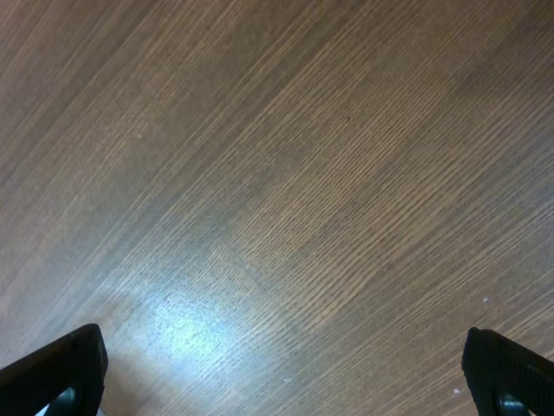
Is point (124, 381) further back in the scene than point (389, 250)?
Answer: yes
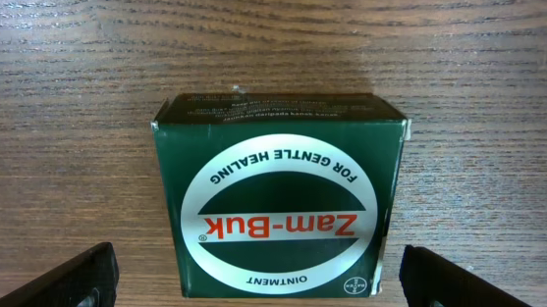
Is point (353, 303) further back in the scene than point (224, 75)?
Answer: yes
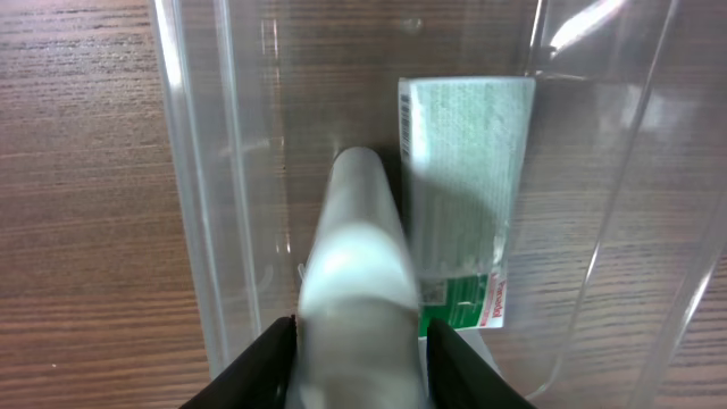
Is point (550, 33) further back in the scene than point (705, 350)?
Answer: no
